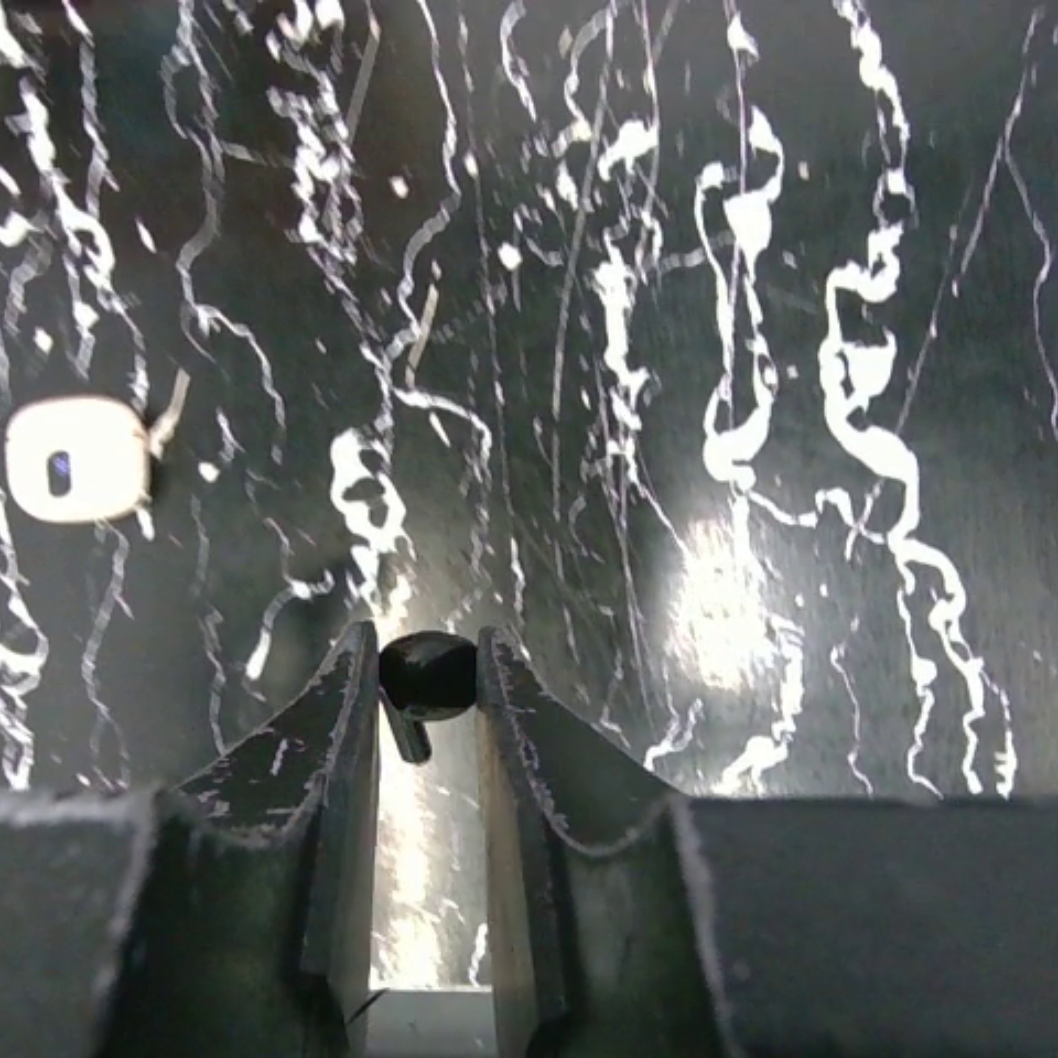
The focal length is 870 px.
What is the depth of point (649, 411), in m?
0.291
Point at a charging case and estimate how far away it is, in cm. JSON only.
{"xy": [76, 450], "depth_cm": 31.3}
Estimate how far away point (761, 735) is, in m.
0.284
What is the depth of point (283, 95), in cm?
32.0
